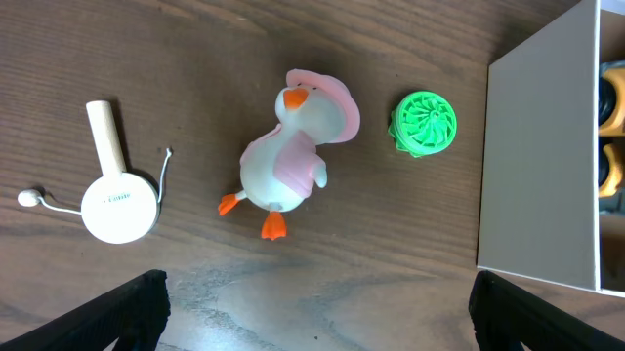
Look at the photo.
If the arms must not cross, with one working from the image's left and the other from its right, which object goes to the left arm, the round green ribbed toy at <422, 130> or the pink-white toy at <283, 167>? the pink-white toy
If someone said the round green ribbed toy at <422, 130> is to the right of the pink-white toy at <283, 167> in this photo, would they be right? yes
